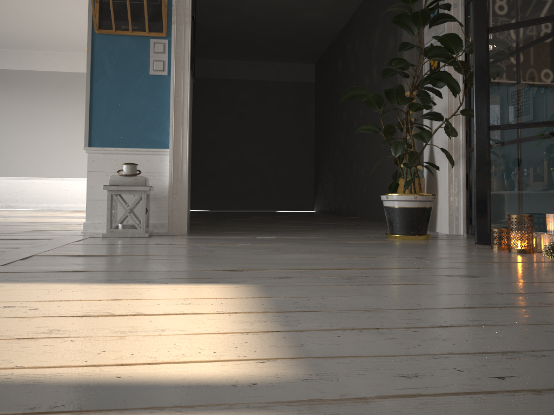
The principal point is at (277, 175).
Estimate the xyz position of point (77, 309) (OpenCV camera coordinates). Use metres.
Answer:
(-0.45, 0.30, 1.08)

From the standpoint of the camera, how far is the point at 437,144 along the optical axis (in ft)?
12.5

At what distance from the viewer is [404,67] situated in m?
3.22

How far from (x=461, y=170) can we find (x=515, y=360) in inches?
121

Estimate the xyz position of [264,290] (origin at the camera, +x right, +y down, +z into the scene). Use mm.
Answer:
(-35, 320, 1316)

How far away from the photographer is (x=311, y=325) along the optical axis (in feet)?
3.19

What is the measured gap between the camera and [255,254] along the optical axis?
216 cm

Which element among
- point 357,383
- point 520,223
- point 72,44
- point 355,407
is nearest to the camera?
point 355,407

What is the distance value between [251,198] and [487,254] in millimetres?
7337

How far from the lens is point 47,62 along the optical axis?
908 centimetres

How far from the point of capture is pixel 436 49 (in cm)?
309

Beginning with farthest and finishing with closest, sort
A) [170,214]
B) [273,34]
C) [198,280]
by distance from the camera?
[273,34], [170,214], [198,280]

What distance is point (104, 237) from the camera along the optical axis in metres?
3.00

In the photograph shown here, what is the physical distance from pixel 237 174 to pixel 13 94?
14.6 ft

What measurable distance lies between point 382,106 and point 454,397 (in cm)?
272

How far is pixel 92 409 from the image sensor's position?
58cm

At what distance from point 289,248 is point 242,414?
74.0 inches

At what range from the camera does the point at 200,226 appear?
13.7 ft

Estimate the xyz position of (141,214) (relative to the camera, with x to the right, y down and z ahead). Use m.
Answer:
(-0.87, 0.26, 3.06)

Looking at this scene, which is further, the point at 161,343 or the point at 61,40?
the point at 61,40

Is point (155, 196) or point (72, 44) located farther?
point (72, 44)

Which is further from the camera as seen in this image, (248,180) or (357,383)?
(248,180)

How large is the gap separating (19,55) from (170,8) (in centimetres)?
698
